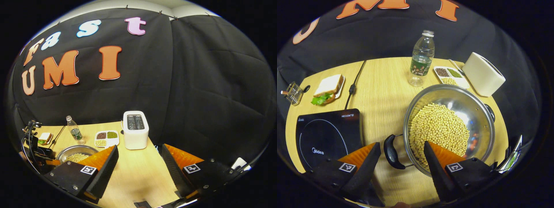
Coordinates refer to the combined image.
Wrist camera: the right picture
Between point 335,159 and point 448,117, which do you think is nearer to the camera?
point 335,159

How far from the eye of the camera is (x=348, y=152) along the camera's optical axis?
0.415ft

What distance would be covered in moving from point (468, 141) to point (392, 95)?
11.51 inches

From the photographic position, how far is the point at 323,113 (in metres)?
0.152

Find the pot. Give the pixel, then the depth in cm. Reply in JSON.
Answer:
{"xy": [448, 128], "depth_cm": 23.9}

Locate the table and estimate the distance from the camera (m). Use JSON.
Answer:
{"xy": [383, 86], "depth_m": 0.303}

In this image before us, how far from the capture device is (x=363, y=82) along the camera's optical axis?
0.297 m

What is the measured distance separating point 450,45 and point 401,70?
0.408 m

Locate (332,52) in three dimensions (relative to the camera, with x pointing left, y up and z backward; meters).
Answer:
(0.451, 0.344, -0.276)

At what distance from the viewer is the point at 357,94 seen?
262 mm

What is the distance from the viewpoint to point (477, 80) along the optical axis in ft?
1.135

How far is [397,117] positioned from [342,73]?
356mm

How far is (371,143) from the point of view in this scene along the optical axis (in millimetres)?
190

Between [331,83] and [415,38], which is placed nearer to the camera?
[331,83]

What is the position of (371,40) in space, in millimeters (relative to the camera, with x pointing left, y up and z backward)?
(209, 384, -328)

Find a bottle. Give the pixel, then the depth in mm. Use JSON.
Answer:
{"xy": [422, 59], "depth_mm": 233}

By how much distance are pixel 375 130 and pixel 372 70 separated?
29.1 centimetres

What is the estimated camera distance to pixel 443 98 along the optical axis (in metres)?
0.266

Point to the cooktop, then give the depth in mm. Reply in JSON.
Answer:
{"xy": [327, 135], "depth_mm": 127}

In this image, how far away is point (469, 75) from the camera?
0.399m

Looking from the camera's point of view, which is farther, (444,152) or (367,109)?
(367,109)
